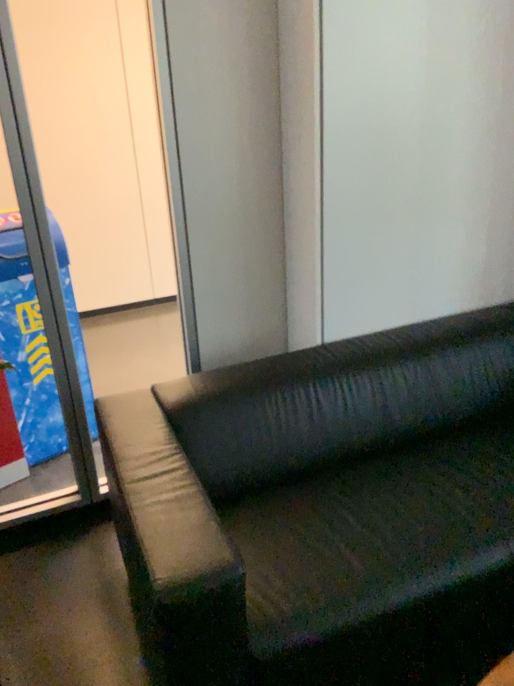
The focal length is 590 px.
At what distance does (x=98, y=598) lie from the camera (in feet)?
6.30

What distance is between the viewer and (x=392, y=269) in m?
2.10

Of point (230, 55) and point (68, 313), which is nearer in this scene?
point (230, 55)

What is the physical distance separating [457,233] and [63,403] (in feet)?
5.05

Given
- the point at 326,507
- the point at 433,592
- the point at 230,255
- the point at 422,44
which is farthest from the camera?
the point at 230,255

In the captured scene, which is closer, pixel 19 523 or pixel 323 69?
pixel 323 69

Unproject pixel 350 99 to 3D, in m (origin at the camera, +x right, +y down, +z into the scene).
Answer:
(0.29, -0.75, 1.81)

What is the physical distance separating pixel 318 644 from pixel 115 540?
84 cm

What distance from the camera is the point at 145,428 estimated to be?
5.36 ft

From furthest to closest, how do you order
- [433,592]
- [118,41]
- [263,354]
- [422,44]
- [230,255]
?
[118,41], [263,354], [230,255], [422,44], [433,592]

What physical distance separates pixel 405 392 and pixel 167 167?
109 centimetres

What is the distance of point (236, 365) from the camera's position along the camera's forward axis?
222 cm

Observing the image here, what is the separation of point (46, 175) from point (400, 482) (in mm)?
3110

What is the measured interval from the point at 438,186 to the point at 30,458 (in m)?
1.99

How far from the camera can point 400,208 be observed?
2.02 metres

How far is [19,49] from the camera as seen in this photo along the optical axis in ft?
11.4

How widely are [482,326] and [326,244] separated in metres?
0.73

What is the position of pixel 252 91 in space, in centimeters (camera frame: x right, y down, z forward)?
(-2, -84, 194)

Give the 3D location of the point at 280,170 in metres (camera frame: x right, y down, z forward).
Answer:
(0.08, -0.61, 2.08)

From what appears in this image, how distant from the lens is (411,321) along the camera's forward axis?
2.22 metres

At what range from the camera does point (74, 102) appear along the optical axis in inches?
146

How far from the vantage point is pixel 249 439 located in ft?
5.86

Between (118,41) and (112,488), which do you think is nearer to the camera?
(112,488)
